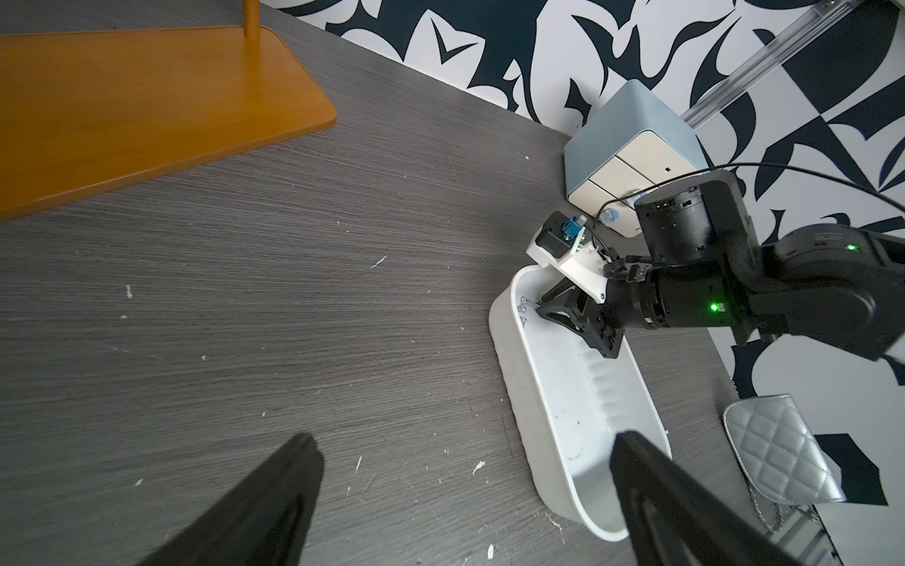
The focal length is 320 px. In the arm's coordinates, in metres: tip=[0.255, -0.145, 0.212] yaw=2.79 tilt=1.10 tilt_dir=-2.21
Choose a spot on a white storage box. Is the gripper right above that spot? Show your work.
White storage box: pixel (580, 397)
Where the gripper would land: (332, 470)
Gap right in the image ≈ 0.279 m
Gap up in the image ≈ 0.077 m
Image right, in the arm's axes = (cos(yaw), sin(yaw)) = (cos(2.79), sin(2.79)) = (-0.939, 0.344)
Image up, in the arm's axes = (-sin(yaw), cos(yaw)) = (-0.344, -0.939)
Move = gap right × image right + gap up × image up = 0.279 × (-0.939, 0.344) + 0.077 × (-0.344, -0.939) = (-0.288, 0.024) m
New position = tip + move = (0.255, -0.145) + (-0.288, 0.024) = (-0.033, -0.121) m
Distance to move = √((-0.288)² + 0.024²) = 0.289 m
Lined up (within 0.02 m)? 0.289 ≥ 0.02, so no
